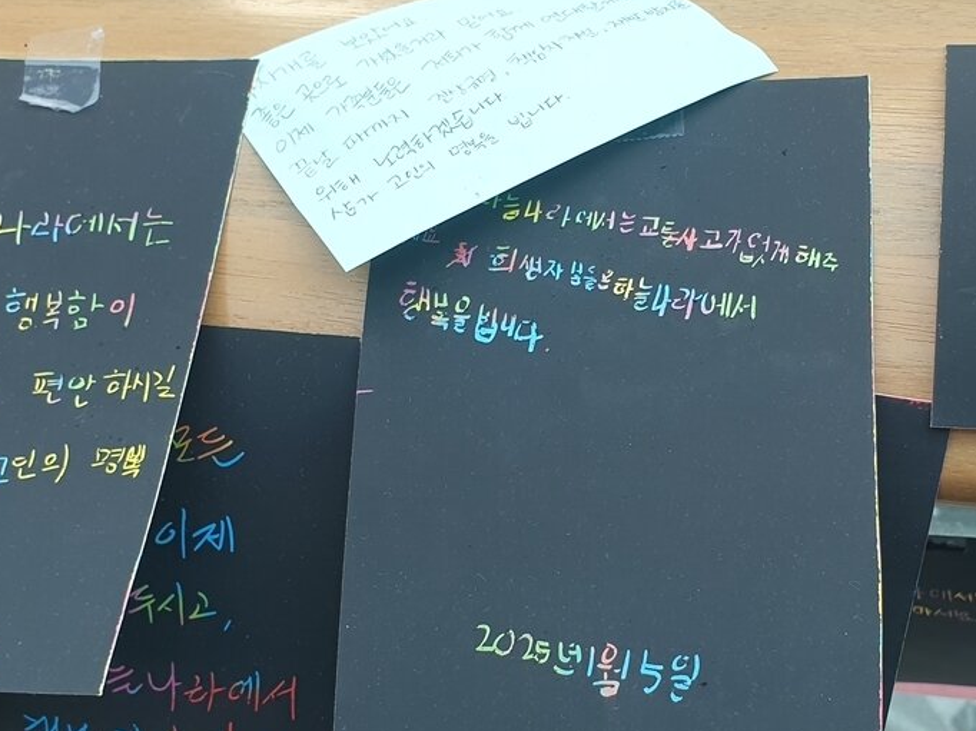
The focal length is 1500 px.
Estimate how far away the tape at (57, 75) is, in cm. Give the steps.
Opposite edges: (68, 31), (68, 113)
True size: about 2.0 cm
Size in the image = 113 - 31 = 82 px
Depth = focal length * true size / size in the image = 1500 * 2.0 / 82 = 36.6 cm
